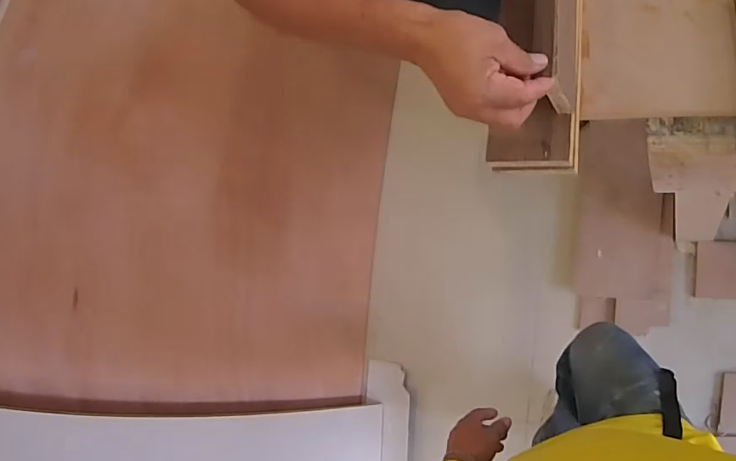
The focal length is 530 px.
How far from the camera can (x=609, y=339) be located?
0.74 metres

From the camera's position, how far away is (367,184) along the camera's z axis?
5.570 ft

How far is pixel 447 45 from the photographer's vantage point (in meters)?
0.41

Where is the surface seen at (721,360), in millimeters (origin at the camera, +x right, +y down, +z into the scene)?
(868, 357, 1088)

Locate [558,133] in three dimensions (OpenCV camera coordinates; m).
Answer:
(0.200, -0.104, 0.527)

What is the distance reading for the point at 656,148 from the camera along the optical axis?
1.725 ft

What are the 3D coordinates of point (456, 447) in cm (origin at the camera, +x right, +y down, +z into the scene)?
(10.1, 28.7, 65.1)

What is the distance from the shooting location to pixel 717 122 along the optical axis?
48.7 centimetres

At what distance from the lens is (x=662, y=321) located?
117.2 centimetres

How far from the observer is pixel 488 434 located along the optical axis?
683 millimetres

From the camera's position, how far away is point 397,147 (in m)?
1.77

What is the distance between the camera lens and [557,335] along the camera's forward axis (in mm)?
1307
